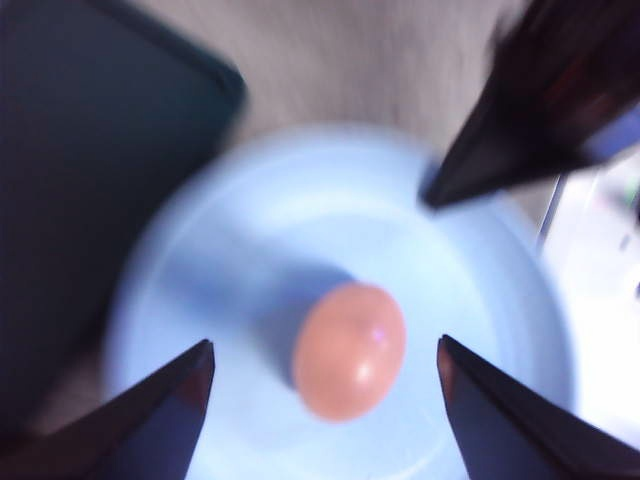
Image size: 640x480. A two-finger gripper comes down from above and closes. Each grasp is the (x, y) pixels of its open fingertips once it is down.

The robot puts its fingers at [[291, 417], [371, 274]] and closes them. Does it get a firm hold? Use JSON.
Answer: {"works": true}

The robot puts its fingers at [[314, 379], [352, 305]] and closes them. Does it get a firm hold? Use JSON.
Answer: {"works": false, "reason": "too_narrow"}

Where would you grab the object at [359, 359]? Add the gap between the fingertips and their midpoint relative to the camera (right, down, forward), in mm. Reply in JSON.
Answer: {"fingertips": [[287, 312], [406, 386]], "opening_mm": 75, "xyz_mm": [7, 59, 243]}

